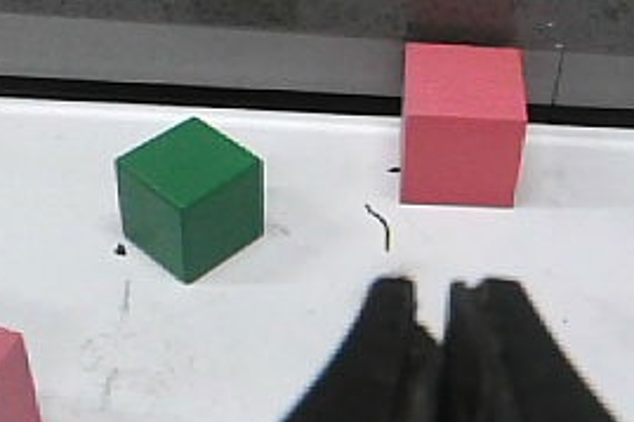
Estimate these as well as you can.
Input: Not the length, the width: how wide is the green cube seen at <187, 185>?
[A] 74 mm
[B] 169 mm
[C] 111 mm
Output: [A] 74 mm
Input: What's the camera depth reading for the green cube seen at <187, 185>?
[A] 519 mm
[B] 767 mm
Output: [A] 519 mm
